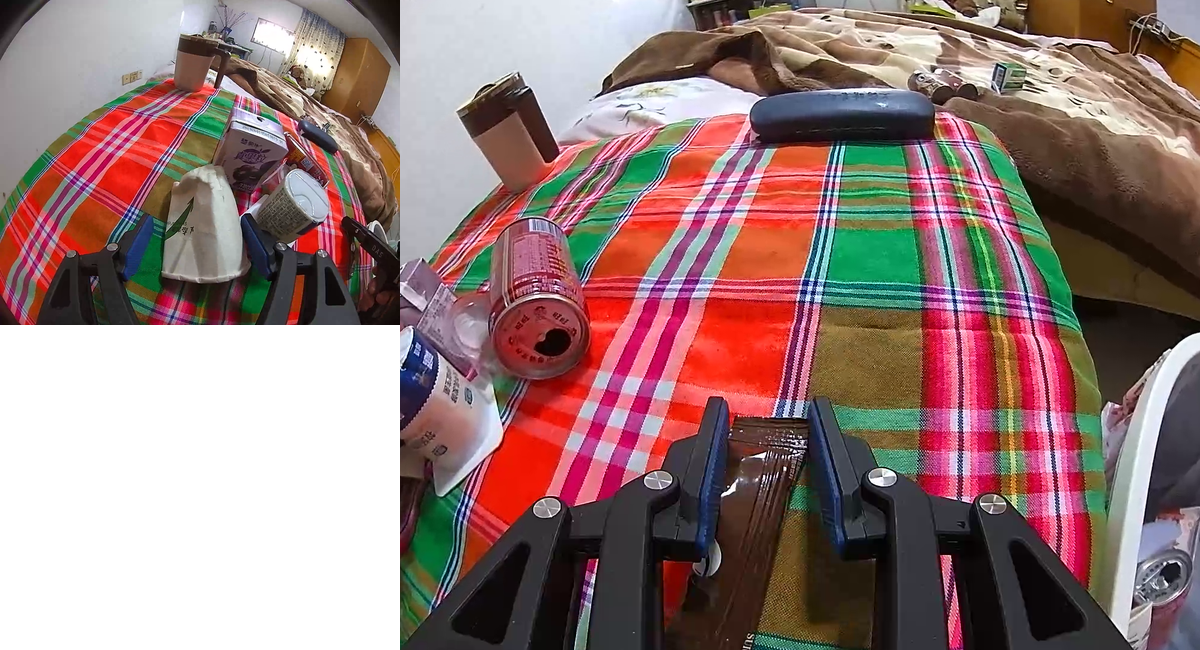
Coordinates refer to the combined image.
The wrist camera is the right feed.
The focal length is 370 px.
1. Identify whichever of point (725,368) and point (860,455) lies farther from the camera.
Point (725,368) sits farther back.
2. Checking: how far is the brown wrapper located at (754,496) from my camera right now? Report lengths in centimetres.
The camera is 10.4 centimetres from the brown wrapper located at (754,496).
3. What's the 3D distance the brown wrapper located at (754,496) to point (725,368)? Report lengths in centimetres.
It comes to 5.4 centimetres.
